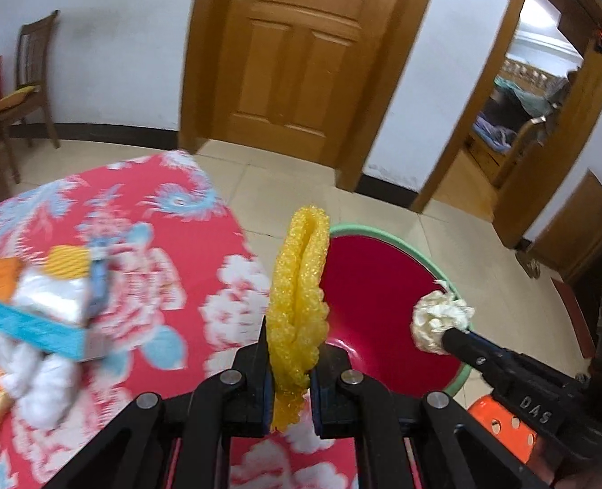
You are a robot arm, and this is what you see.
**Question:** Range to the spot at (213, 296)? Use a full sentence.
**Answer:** Along the camera's viewing axis, the spot at (213, 296) is 8.8 inches out.

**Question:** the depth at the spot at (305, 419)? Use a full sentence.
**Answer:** The spot at (305, 419) is at a depth of 6.7 inches.

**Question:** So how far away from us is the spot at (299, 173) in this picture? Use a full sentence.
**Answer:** Looking through the camera, the spot at (299, 173) is about 57.6 inches away.

